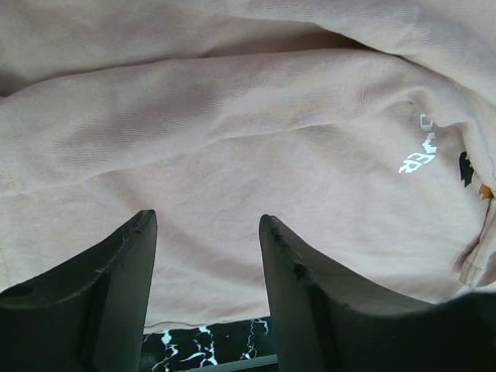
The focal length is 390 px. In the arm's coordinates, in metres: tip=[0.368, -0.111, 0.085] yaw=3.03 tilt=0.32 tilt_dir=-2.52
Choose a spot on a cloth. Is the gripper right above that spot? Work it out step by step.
Cloth: at (329, 80)
Spot straight below the gripper: (184, 147)
Offset right in the image ≈ 0.068 m
Offset up in the image ≈ 0.029 m
Image right, in the arm's axes = (cos(yaw), sin(yaw)) = (cos(3.03), sin(3.03)) = (-0.994, 0.111)
Image up, in the arm's axes = (-sin(yaw), cos(yaw)) = (-0.111, -0.994)
Move = offset right × image right + offset up × image up = 0.068 × (-0.994, 0.111) + 0.029 × (-0.111, -0.994) = (-0.071, -0.021) m
Goal = tip + move = (0.368, -0.111) + (-0.071, -0.021) = (0.297, -0.132) m
Distance to move = √((-0.071)² + (-0.021)²) = 0.074 m
Lined up (within 0.02 m)? 0.074 ≥ 0.02, so no
